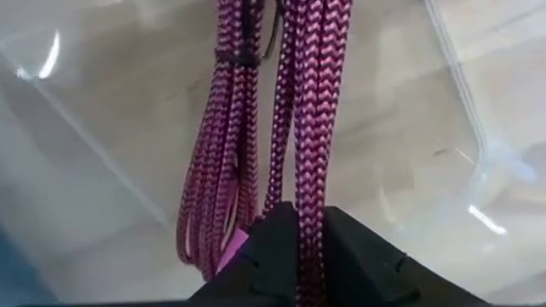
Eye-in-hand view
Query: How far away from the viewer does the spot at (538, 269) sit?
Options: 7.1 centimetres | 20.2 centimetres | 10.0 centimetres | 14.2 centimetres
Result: 20.2 centimetres
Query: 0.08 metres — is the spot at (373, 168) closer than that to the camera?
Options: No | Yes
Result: No
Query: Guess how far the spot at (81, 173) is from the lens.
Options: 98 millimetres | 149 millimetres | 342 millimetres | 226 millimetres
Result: 149 millimetres
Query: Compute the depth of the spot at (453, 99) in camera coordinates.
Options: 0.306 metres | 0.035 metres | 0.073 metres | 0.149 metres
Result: 0.149 metres
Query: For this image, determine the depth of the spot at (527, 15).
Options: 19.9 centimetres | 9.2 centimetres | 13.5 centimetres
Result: 13.5 centimetres
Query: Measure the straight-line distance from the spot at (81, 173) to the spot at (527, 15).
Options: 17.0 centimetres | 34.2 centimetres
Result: 17.0 centimetres
